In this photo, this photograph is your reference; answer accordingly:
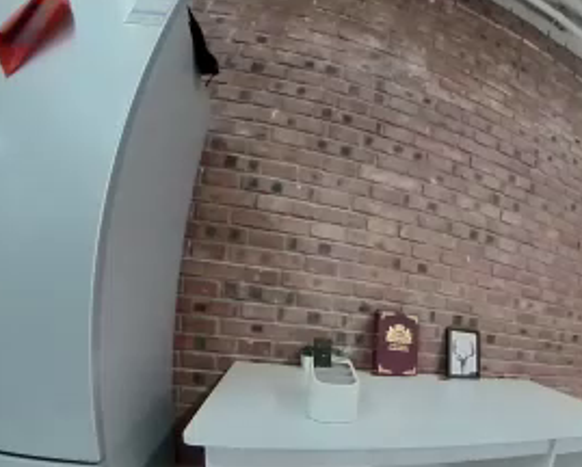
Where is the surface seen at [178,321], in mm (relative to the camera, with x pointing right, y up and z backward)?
(-379, -265, -1120)

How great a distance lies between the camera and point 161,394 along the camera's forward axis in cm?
91.1

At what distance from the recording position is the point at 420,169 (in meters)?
1.239

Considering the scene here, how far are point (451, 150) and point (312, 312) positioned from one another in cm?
84.4

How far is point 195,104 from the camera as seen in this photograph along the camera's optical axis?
3.207ft

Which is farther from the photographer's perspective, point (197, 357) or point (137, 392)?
point (197, 357)

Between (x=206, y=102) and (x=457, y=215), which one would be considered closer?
(x=206, y=102)

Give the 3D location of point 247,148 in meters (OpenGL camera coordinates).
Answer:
(-0.151, 0.289, -1.227)

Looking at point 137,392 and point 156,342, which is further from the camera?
point 156,342

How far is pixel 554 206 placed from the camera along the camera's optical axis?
125.2cm

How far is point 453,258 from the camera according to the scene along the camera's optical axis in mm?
1182

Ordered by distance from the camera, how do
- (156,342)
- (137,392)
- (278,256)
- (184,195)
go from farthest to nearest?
(278,256)
(184,195)
(156,342)
(137,392)

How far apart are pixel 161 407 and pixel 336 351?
58.3 centimetres

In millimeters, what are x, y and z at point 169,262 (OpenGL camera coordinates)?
(-338, -69, -984)

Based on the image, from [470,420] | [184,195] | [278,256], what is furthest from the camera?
[278,256]

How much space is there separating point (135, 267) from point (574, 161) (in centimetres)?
185.0

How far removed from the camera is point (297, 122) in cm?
125.1

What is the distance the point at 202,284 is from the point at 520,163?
1.378m

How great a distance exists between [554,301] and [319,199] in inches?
45.46

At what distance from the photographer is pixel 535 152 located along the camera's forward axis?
129.3 centimetres

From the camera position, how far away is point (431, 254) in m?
1.181

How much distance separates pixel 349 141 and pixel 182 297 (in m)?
0.775

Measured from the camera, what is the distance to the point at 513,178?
1.261 meters
